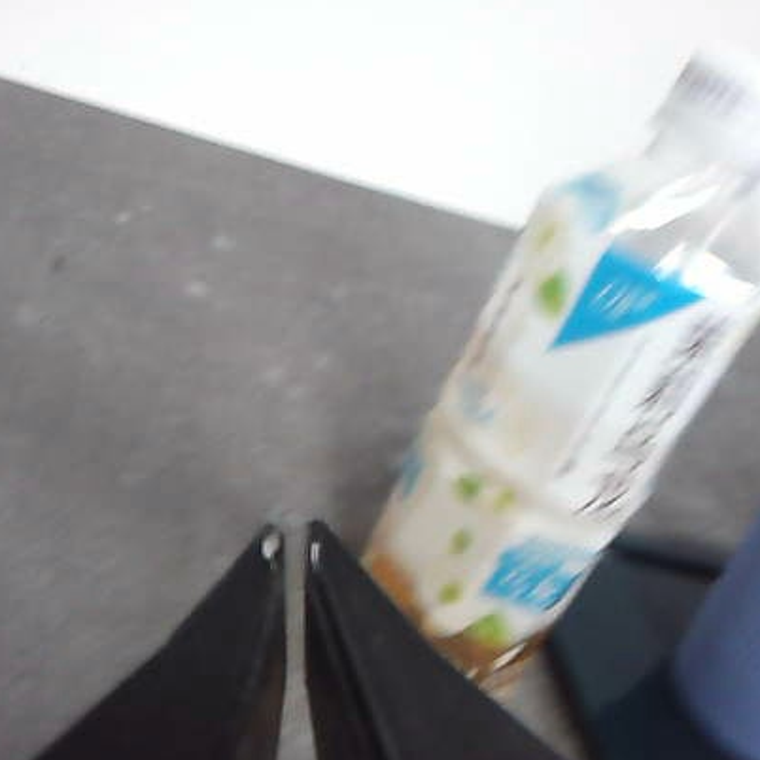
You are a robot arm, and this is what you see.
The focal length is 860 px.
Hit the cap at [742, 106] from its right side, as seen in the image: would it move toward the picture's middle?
Yes.

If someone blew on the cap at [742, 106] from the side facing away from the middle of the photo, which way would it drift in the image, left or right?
Left.

